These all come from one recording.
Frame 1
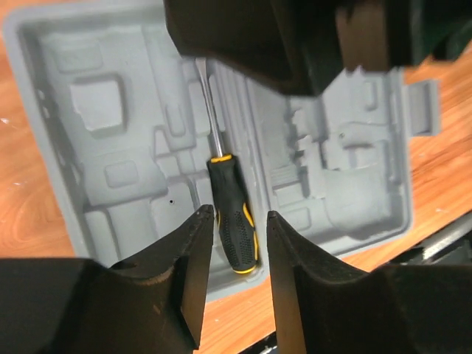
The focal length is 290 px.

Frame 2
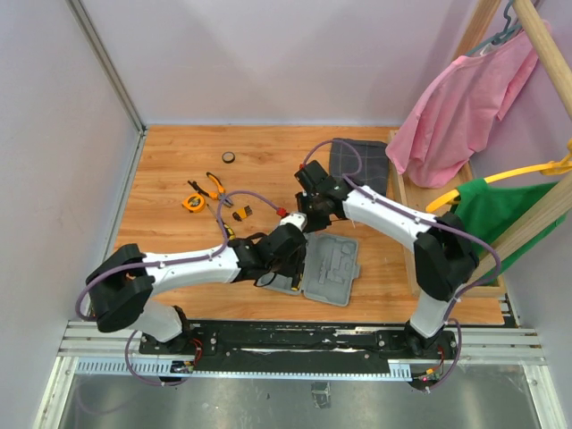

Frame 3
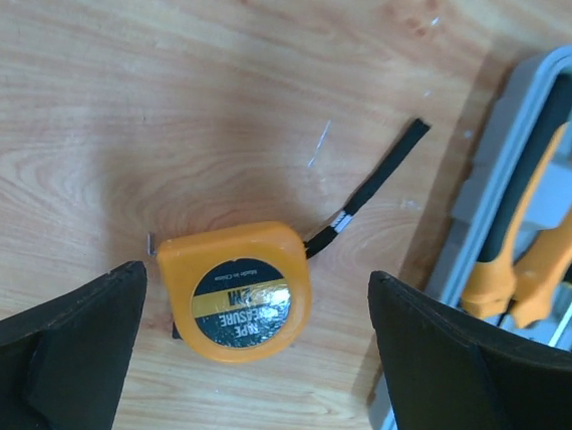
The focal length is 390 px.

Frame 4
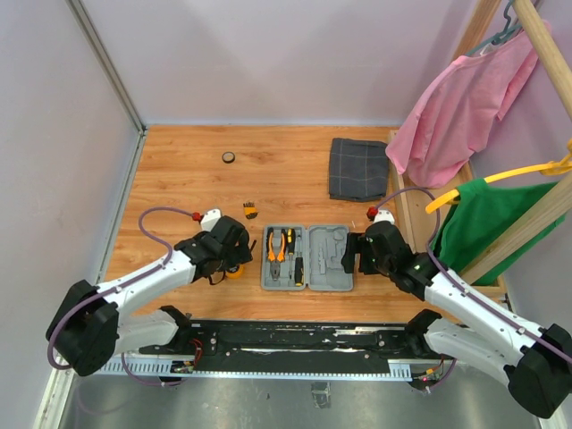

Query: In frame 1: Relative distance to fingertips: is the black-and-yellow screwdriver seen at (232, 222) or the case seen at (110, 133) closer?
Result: Out of the black-and-yellow screwdriver seen at (232, 222) and the case seen at (110, 133), the TCP is closer to the black-and-yellow screwdriver.
